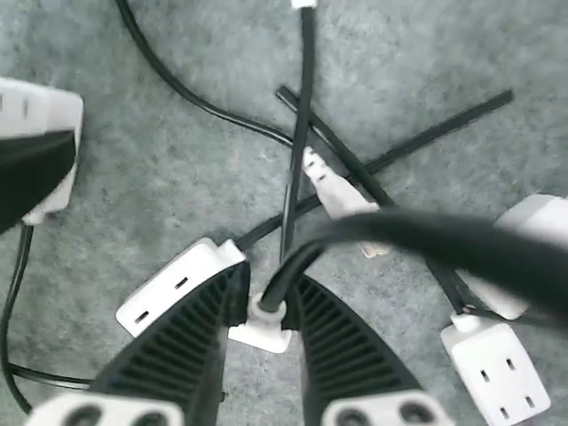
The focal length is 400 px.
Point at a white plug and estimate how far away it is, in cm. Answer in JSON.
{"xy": [493, 366], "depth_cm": 17.8}
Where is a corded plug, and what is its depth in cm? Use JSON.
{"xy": [340, 197], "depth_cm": 16.2}
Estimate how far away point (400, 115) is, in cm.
17.1
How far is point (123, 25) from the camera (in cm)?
16.4
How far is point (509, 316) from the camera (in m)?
0.169
